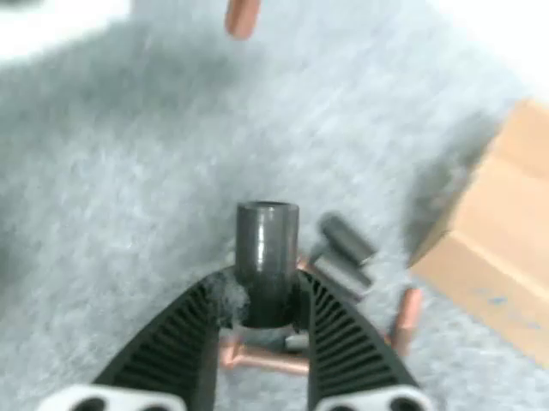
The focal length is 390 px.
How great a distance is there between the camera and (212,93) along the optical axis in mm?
300

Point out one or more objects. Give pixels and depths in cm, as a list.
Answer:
- dark sleeve (267, 253): 11.3 cm

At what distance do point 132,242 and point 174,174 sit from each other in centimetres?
5.4

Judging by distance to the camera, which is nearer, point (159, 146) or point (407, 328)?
point (407, 328)

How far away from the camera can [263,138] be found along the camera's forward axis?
283mm

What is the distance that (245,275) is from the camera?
114mm

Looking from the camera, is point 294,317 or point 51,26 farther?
point 51,26

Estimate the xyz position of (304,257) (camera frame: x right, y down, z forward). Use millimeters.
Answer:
(12, 31, 230)

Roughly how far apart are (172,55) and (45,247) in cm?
18.2

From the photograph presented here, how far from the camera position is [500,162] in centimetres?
31.2

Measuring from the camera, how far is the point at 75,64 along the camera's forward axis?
0.970 ft

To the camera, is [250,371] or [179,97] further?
[179,97]

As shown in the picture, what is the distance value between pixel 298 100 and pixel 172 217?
14.1cm

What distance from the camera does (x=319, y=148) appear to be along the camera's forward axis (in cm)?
28.6

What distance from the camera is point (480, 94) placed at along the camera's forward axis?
13.97 inches

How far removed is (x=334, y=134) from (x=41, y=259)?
0.208m

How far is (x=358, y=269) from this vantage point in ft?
0.741

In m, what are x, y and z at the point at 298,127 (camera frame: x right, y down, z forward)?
(0.010, -0.060, 0.294)
